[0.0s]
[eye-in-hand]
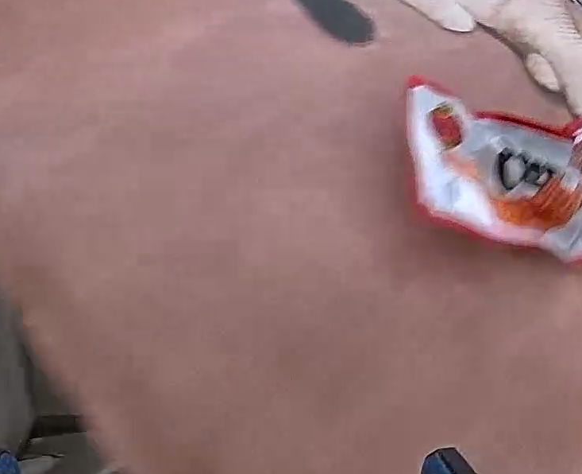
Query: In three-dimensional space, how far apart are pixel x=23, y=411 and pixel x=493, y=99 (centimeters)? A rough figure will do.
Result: ~57 cm
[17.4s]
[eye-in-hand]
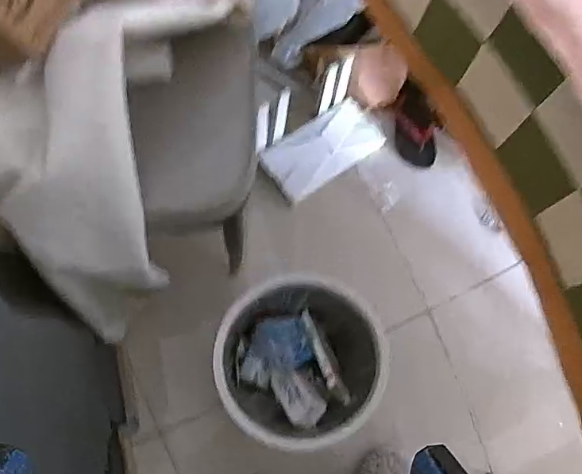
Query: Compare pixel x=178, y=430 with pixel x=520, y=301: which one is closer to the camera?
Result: pixel x=178, y=430
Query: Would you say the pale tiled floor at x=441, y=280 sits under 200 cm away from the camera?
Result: yep
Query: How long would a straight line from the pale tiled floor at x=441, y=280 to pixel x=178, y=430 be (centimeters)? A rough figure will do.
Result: ~62 cm
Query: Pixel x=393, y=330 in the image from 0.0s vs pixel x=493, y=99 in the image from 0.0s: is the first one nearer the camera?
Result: yep
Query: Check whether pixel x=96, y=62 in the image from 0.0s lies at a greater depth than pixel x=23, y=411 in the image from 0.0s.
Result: nope
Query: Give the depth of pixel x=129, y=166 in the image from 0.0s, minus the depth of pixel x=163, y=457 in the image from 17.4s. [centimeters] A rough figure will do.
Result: -60 cm
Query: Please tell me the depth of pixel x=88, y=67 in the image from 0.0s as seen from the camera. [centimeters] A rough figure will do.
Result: ~26 cm
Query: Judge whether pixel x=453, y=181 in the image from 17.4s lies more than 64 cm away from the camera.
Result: yep
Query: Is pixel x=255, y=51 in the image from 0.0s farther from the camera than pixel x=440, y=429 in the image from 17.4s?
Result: nope
